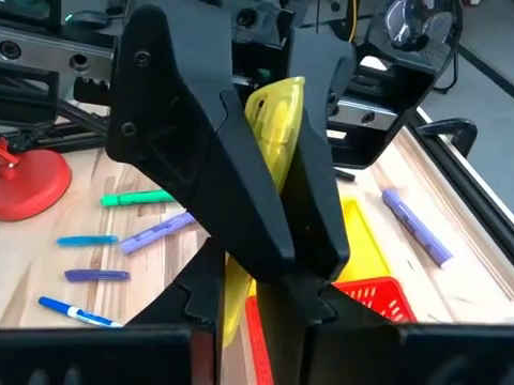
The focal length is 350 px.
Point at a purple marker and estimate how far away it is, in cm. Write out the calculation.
Location: (432, 245)
Edges: (384, 191), (448, 263)
Apparent size = √((448 − 384)² + (263 − 191)²) = 96 px
Actual size ≈ 11.9 cm
Distance from the camera = focal length × actual size ÷ apparent size = 350 × 11.9 ÷ 96 = 43.4 cm
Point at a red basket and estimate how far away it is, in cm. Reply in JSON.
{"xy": [377, 293], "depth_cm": 34.9}
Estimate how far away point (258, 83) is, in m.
0.129
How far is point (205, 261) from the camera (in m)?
0.086
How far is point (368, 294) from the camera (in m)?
0.352
